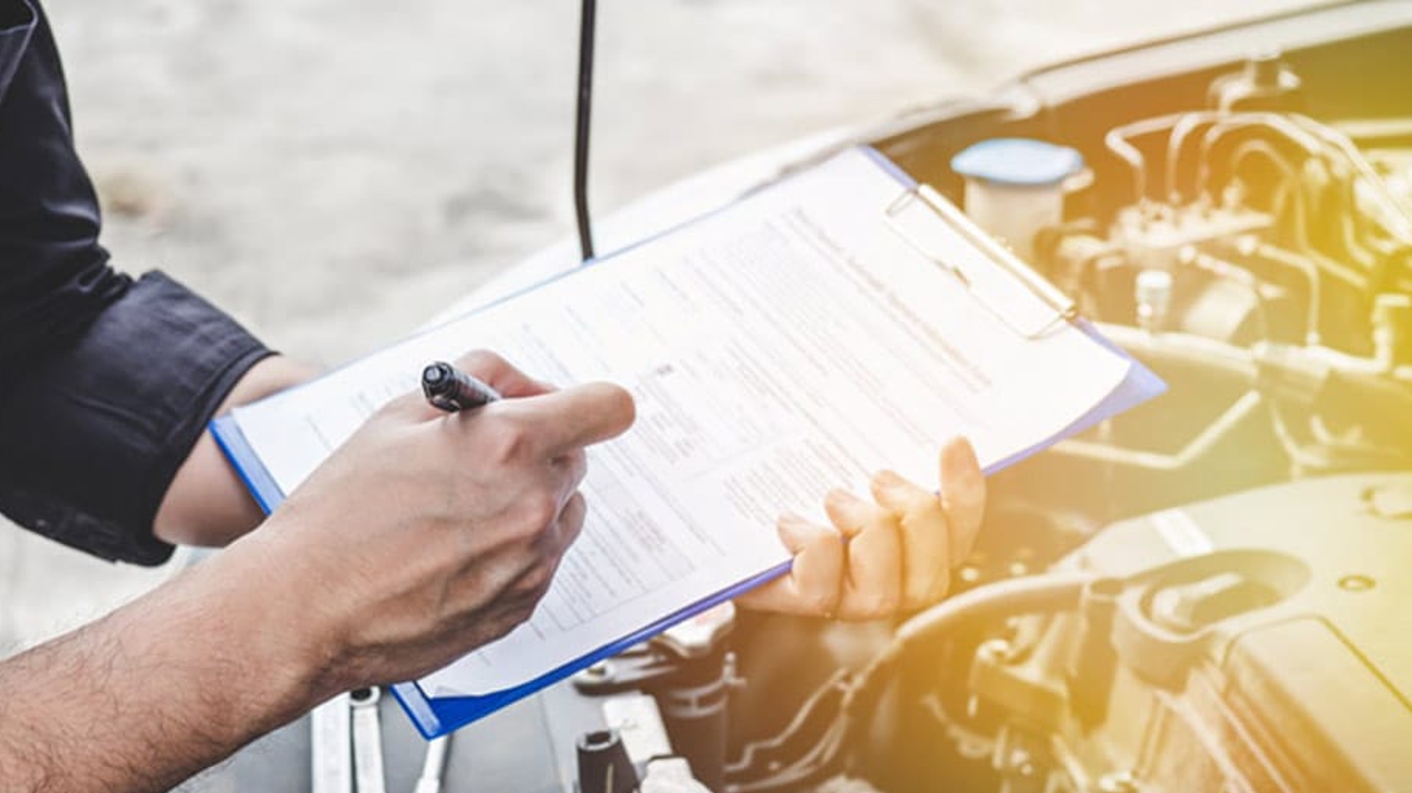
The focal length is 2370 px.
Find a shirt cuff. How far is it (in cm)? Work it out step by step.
Position in the image: (116, 418)
Endpoints: (34, 529), (206, 302)
Size in pixels = √((206 − 34)² + (529 − 302)²) = 285 px
Real size ≈ 12.0 cm
Distance from the camera = focal length × real size / size in pixels = 2370 × 12.0 / 285 = 99.8 cm
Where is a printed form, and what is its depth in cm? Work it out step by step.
Position in the image: (735, 391)
Endpoints: (285, 492), (1044, 303)
Size in pixels = √((1044 − 285)² + (492 − 303)²) = 782 px
Real size ≈ 29.7 cm
Distance from the camera = focal length × real size / size in pixels = 2370 × 29.7 / 782 = 90.0 cm
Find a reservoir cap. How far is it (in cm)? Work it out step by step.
Position in the image: (1018, 161)
Endpoints: (950, 161), (1081, 163)
Size in pixels = √((1081 − 950)² + (163 − 161)²) = 131 px
Real size ≈ 6.2 cm
Distance from the camera = focal length × real size / size in pixels = 2370 × 6.2 / 131 = 112.2 cm
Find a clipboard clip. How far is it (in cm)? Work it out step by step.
Position in the image: (992, 252)
Endpoints: (896, 197), (1063, 326)
Size in pixels = √((1063 − 896)² + (326 − 197)²) = 211 px
Real size ≈ 8.2 cm
Distance from the camera = focal length × real size / size in pixels = 2370 × 8.2 / 211 = 92.1 cm
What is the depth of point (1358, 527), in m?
0.910
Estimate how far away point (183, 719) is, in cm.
76.2
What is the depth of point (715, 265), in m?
0.949
